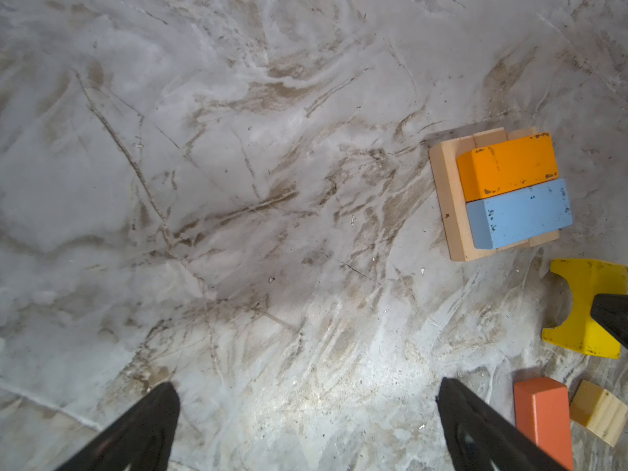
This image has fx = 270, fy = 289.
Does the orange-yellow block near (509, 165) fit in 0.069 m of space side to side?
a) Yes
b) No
a)
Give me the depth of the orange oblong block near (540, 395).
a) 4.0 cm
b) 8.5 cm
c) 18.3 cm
c)
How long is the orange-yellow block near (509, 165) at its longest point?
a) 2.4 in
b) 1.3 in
a)
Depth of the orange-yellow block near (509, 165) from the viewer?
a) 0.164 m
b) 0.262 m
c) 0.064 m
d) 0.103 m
a)
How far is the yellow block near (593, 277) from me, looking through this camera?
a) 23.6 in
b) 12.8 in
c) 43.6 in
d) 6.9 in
d)
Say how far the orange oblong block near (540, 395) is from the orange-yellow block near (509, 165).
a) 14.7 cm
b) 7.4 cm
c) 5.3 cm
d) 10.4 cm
a)
